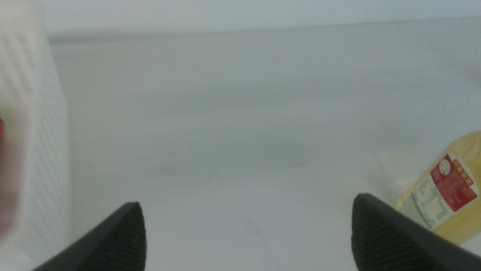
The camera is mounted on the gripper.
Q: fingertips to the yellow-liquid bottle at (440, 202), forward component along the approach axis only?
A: 149 millimetres
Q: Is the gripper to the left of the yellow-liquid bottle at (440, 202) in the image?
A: Yep
